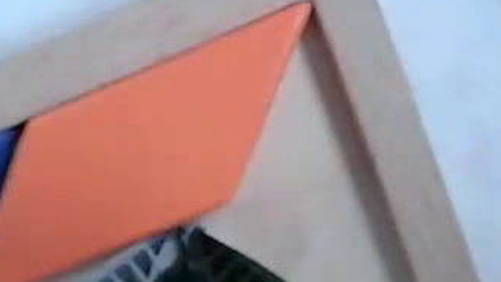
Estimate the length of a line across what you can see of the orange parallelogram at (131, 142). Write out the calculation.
Physical size ≈ 2.9 cm
Endpoints: (107, 85), (168, 228)
Size in the image = √((168 − 107)² + (228 − 85)²) = 155 px
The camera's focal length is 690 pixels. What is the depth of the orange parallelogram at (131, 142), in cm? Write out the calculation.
Distance from the camera = focal length × physical size ÷ size in the image = 690 × 2.9 ÷ 155 = 12.9 cm
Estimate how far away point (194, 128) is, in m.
0.125
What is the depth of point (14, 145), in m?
0.125
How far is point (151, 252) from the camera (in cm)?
12.1
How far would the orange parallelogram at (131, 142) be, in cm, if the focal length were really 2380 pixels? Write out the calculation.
Distance from the camera = focal length × physical size ÷ size in the image = 2380 × 2.9 ÷ 155 = 44.5 cm
